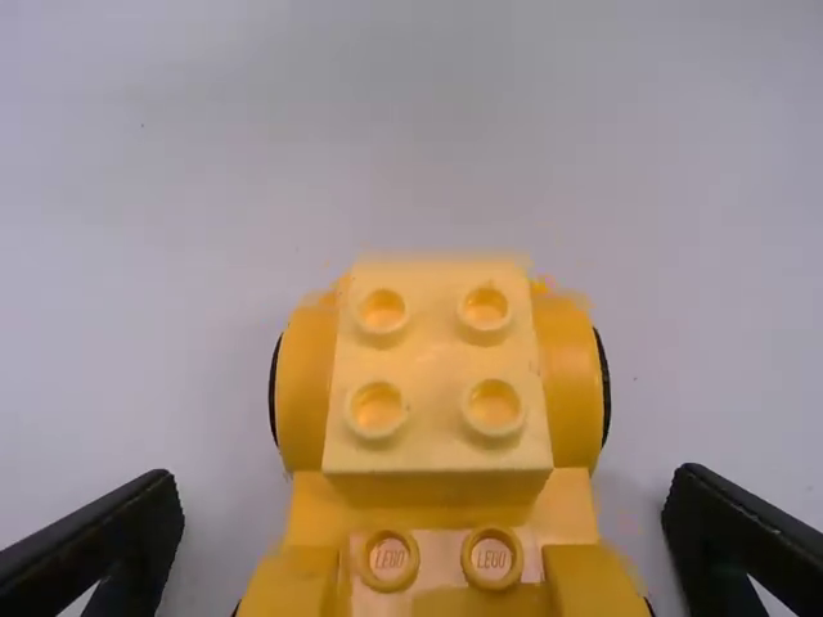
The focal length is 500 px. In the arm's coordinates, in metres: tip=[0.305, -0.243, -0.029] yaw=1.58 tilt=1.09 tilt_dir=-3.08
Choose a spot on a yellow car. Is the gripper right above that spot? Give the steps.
Yellow car: pixel (439, 500)
Going straight down, the gripper lands at: (425, 495)
Offset right in the picture ~ 0.004 m
Offset up in the picture ~ -0.006 m
Picture right, in the arm's axes = (cos(yaw), sin(yaw)) = (cos(1.58), sin(1.58)) = (-0.009, 1.000)
Picture up, in the arm's axes = (-sin(yaw), cos(yaw)) = (-1.000, -0.009)
Move = offset right * picture right + offset up * picture up = 0.004 * (-0.009, 1.000) + (-0.006) * (-1.000, -0.009) = (0.006, 0.004) m
Target = tip + move = (0.305, -0.243) + (0.006, 0.004) = (0.311, -0.239) m
Distance to move = sqrt(0.006**2 + 0.004**2) = 0.007 m
Lined up (within 0.02 m)? 0.007 < 0.02, so yes
